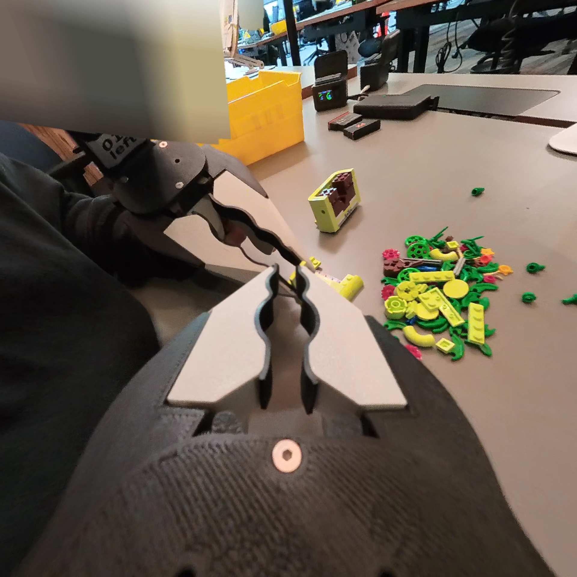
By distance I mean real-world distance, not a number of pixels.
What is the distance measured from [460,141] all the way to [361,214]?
20.4cm

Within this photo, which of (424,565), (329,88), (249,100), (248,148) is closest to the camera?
(424,565)

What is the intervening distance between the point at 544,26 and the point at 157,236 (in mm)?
2245

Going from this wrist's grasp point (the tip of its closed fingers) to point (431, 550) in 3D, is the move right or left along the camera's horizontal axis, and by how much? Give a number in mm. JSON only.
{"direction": "right", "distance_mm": 23}

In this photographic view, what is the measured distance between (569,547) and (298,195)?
1.193ft

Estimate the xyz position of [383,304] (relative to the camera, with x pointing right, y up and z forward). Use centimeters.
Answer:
(7.9, -1.3, 20.3)

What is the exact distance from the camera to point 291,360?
190 mm

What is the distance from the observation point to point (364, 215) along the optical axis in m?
0.28

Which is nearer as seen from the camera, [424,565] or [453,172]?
[424,565]

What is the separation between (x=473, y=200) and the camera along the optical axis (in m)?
0.26

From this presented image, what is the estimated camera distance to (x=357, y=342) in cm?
8.2

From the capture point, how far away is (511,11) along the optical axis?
1147 millimetres

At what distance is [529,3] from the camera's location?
1.11 m

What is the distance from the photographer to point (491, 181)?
0.27 m

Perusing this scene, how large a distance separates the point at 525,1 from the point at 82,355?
2.07 metres

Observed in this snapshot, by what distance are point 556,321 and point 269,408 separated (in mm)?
203

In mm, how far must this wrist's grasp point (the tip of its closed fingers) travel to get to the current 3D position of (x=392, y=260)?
114

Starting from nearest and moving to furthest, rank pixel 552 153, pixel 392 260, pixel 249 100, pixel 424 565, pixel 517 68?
1. pixel 424 565
2. pixel 392 260
3. pixel 552 153
4. pixel 249 100
5. pixel 517 68

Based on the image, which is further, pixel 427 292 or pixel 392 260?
pixel 392 260

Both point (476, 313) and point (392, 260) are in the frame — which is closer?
point (476, 313)

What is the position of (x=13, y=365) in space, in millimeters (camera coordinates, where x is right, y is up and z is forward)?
(-152, -43, 134)

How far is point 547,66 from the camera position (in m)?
2.12

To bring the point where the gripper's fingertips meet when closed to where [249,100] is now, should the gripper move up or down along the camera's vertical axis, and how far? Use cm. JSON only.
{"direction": "up", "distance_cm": 29.1}

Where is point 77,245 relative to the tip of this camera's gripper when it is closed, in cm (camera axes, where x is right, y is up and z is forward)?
(-22.9, 3.2, 11.0)

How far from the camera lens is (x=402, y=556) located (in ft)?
0.12

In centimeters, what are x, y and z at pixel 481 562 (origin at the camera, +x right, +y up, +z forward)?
(3.0, -4.3, 3.8)

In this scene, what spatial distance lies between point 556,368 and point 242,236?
9.59 inches
